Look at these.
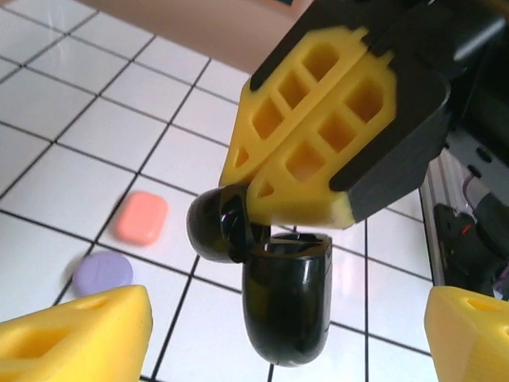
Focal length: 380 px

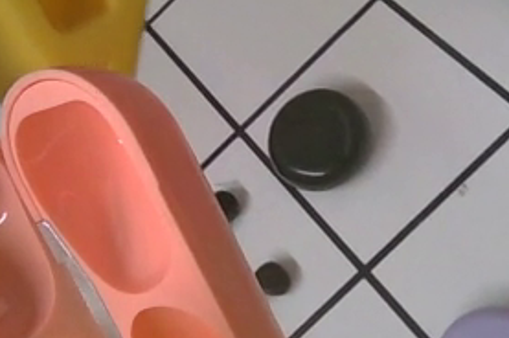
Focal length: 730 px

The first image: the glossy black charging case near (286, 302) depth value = 8.6 cm.
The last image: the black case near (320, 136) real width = 4.8 cm.
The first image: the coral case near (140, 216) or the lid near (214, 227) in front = The lid.
